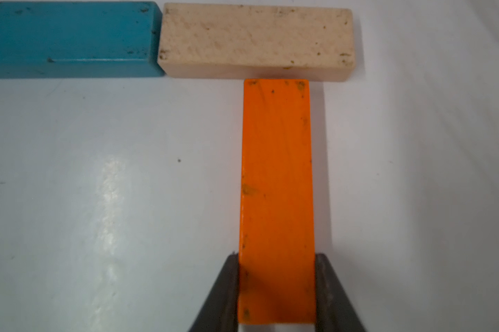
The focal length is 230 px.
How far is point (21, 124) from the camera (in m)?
0.107
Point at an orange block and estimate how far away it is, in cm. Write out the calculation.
Pixel: (276, 255)
Opposite edges: (241, 201), (312, 201)
Apparent size = 312 − 241 = 71 px
True size ≈ 2.8 cm
Distance from the camera = focal length × true size ÷ apparent size = 230 × 2.8 ÷ 71 = 9.1 cm
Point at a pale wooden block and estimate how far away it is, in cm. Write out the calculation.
Pixel: (218, 41)
Opposite edges: (160, 39), (354, 45)
Apparent size = √((354 − 160)² + (45 − 39)²) = 194 px
True size ≈ 8.7 cm
Distance from the camera = focal length × true size ÷ apparent size = 230 × 8.7 ÷ 194 = 10.3 cm
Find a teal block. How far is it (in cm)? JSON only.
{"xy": [9, 40], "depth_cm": 10.1}
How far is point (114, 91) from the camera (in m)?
0.112
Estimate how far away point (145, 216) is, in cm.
10.1
